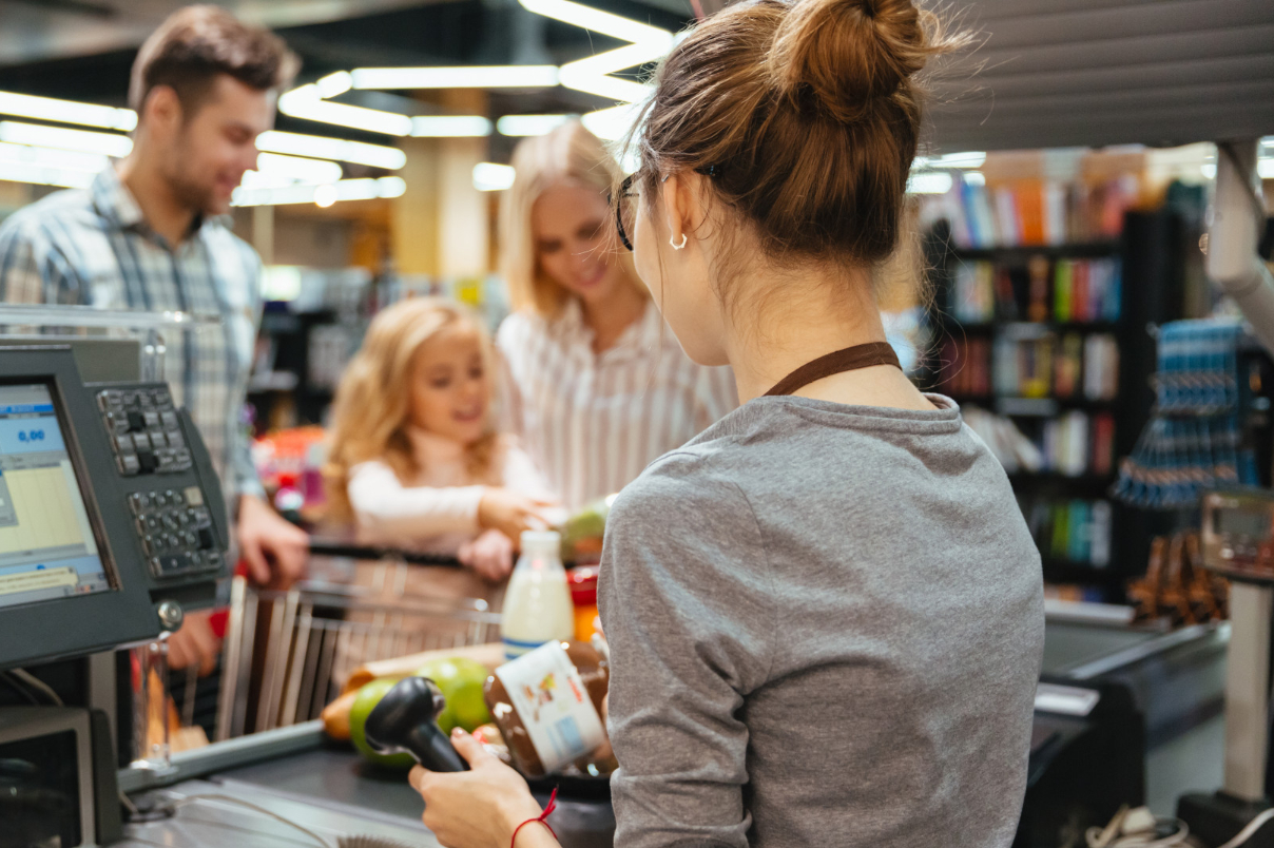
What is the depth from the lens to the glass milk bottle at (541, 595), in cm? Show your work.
Opposite edges: (529, 530), (535, 648)
Physical span parallel to the image plane ≈ 14.3 cm
Span in pixels = √((535 - 529)² + (648 - 530)²) = 118 px
Focal length ≈ 1080 px
Depth = focal length · physical span / span in pixels = 1080 · 14.3 / 118 = 130.9 cm
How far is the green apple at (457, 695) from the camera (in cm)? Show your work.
Opposite edges: (446, 657), (446, 732)
Physical span parallel to the image plane ≈ 8.5 cm
Span in pixels = 732 - 657 = 75 px
Depth = focal length · physical span / span in pixels = 1080 · 8.5 / 75 = 122.4 cm
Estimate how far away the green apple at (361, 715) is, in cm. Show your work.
Opposite edges: (376, 678), (393, 768)
Physical span parallel to the image plane ≈ 10.5 cm
Span in pixels = √((393 - 376)² + (768 - 678)²) = 92 px
Depth = focal length · physical span / span in pixels = 1080 · 10.5 / 92 = 123.3 cm
